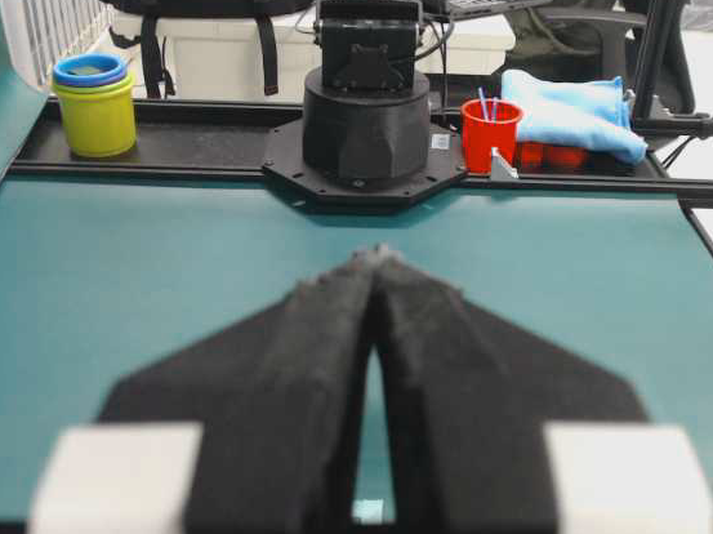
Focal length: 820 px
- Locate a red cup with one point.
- [491, 136]
